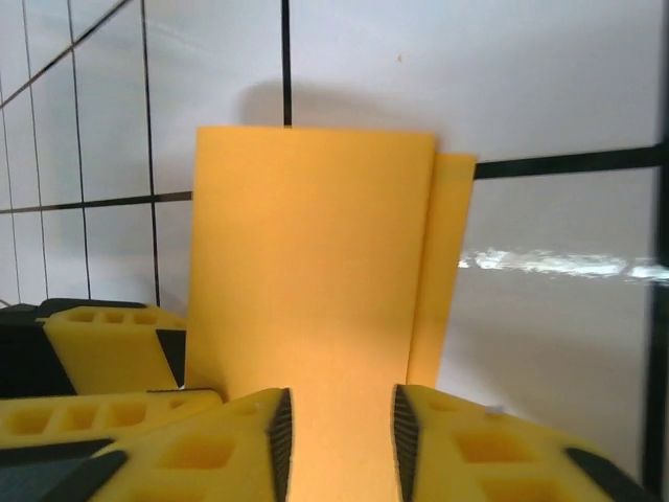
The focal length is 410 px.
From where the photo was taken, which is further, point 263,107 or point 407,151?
point 263,107

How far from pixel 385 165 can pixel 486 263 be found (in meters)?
0.035

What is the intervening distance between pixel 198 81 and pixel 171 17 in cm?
3.6

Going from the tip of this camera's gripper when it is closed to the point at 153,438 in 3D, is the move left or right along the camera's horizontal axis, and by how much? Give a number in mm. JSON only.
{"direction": "left", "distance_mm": 32}

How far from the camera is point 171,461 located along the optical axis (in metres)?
0.065

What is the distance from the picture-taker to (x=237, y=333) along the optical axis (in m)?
0.134

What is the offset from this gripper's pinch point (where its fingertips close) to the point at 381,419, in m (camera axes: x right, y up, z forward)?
(0.011, -0.012, 0.023)

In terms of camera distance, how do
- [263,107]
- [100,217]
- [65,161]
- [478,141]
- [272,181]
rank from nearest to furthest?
[478,141]
[272,181]
[263,107]
[100,217]
[65,161]

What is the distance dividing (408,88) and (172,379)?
5.66 inches

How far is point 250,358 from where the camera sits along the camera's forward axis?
0.433 ft

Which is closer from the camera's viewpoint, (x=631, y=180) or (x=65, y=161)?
(x=631, y=180)

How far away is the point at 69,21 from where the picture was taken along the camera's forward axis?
25.9cm

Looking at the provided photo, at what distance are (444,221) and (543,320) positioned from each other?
3.2 cm

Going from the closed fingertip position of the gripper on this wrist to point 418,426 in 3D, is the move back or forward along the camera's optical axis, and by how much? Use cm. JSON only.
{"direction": "back", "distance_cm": 2.4}

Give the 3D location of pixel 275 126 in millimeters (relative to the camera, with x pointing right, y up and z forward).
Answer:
(-20, 44, 140)

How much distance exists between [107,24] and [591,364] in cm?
26.9

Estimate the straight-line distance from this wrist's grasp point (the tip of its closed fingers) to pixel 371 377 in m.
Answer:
0.024

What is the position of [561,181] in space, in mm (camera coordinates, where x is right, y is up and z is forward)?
(47, 15, 84)

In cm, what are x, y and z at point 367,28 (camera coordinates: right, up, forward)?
(0.9, 6.2, 11.3)

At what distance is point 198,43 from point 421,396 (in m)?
0.160

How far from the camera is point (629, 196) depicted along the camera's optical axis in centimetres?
7.7

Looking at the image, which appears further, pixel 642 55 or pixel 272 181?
pixel 272 181

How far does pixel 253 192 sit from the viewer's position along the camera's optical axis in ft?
0.415

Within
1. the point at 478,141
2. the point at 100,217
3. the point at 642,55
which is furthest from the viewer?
the point at 100,217

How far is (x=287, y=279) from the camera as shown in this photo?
124 millimetres

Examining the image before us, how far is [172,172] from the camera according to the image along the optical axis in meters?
0.188

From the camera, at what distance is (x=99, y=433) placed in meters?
0.109
